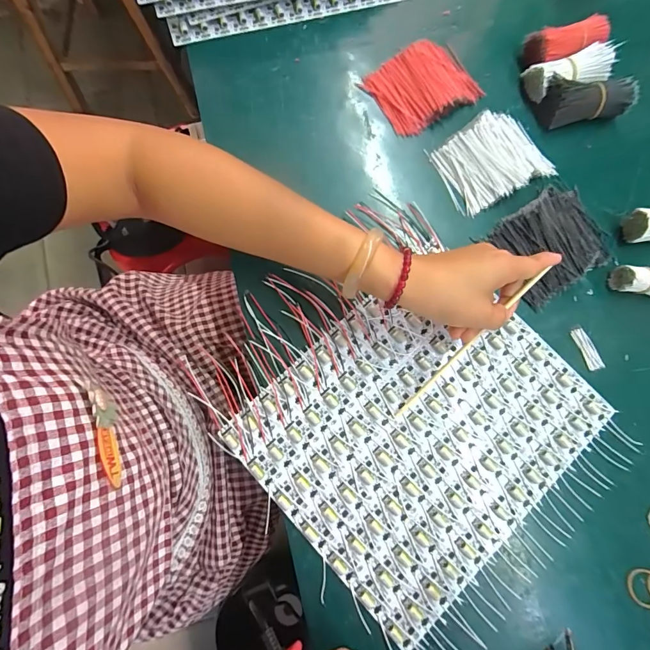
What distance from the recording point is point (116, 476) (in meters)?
0.242

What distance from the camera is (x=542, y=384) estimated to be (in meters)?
0.360

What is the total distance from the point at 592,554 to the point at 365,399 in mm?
243

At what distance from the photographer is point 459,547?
0.328 meters

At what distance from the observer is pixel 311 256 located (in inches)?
11.85

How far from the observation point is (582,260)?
0.373 metres

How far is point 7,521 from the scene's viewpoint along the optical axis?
0.595ft

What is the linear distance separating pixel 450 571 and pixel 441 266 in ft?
0.863

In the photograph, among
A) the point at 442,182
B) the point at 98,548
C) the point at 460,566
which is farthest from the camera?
the point at 442,182

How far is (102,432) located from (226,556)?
25.1cm

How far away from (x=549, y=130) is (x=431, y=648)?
0.531m

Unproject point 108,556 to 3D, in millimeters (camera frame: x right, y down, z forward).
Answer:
(-132, 141, 226)

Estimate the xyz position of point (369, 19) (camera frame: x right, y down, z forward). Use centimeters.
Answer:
(5.4, -37.3, 45.1)

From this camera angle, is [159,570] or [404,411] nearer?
[159,570]

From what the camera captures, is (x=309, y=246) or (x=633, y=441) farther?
(x=633, y=441)

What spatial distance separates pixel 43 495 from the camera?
0.643 feet

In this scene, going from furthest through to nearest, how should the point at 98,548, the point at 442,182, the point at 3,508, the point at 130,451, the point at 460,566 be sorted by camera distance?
the point at 442,182
the point at 460,566
the point at 130,451
the point at 98,548
the point at 3,508

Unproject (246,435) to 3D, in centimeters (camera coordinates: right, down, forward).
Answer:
(-7.1, 10.0, 33.6)

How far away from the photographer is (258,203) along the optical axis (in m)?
0.286

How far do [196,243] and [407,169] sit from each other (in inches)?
21.33

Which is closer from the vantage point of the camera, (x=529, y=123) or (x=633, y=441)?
(x=633, y=441)

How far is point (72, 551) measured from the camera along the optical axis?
0.207 meters

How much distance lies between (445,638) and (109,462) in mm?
307
